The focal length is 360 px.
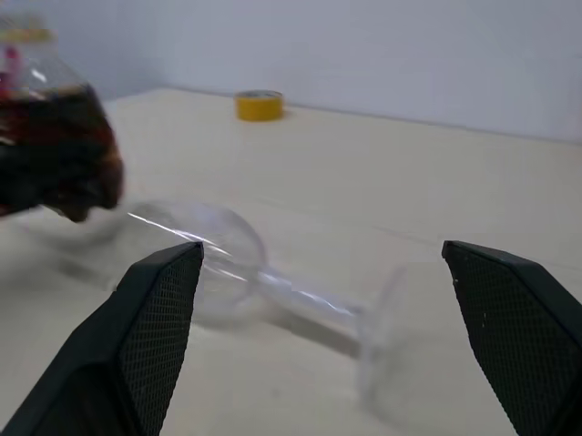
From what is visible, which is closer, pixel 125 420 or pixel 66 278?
pixel 125 420

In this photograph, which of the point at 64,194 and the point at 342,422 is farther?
the point at 64,194

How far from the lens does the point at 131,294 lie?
0.222 feet

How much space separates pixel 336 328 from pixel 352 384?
1.63 inches

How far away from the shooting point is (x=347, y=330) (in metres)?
0.23

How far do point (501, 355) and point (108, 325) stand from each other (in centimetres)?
7.9

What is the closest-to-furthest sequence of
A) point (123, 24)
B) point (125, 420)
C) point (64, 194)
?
point (125, 420), point (64, 194), point (123, 24)

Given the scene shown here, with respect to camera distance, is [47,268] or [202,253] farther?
[47,268]

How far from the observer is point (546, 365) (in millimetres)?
63

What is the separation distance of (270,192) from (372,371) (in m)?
0.24

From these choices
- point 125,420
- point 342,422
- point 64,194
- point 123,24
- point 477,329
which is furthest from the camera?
point 123,24

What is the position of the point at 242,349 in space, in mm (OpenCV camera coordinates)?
(-30, 82, 223)

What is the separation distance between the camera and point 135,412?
0.06 metres

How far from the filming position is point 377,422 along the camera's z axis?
0.18 metres

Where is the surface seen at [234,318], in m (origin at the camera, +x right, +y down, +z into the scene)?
(-0.038, 0.069, 0.244)

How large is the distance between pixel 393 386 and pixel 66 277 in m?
0.25

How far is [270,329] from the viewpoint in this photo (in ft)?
0.78

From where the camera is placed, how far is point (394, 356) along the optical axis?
214 mm

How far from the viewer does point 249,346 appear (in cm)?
22.5

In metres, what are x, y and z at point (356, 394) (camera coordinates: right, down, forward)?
(0.036, 0.097, 0.195)

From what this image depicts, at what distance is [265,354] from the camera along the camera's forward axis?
0.721ft

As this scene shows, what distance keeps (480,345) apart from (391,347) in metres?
0.14

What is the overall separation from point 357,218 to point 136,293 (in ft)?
1.02
